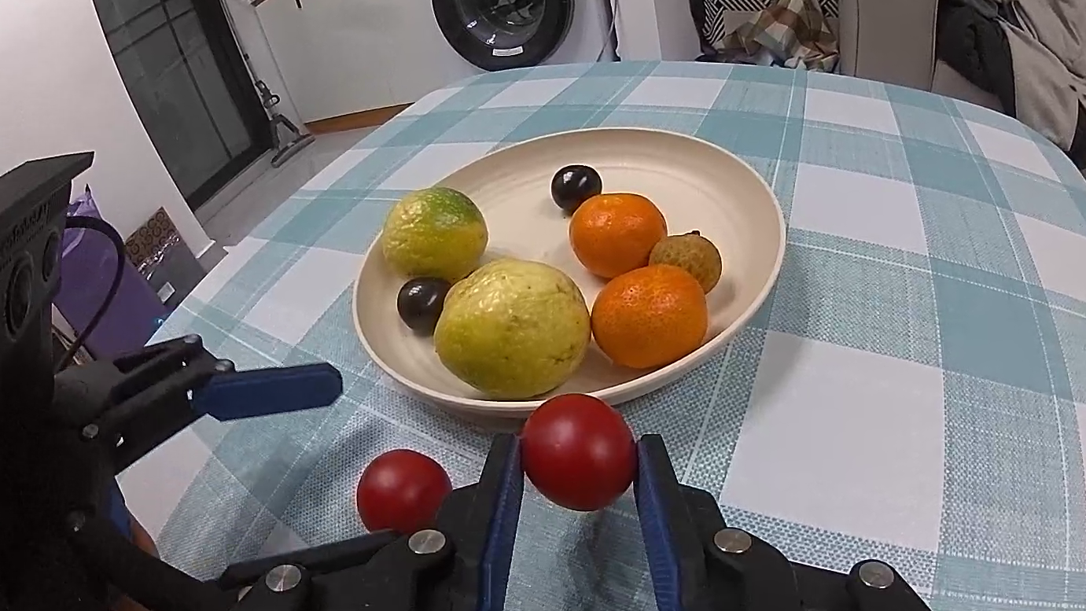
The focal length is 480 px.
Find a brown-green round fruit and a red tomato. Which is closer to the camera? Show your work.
Brown-green round fruit: pixel (691, 252), depth: about 18.0 cm
Red tomato: pixel (577, 447), depth: about 11.1 cm
Depths: 11.1 < 18.0
Answer: red tomato
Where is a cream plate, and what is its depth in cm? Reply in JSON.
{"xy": [704, 188], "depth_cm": 24.1}
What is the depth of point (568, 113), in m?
0.38
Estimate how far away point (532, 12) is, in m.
1.31
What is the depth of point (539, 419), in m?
0.12
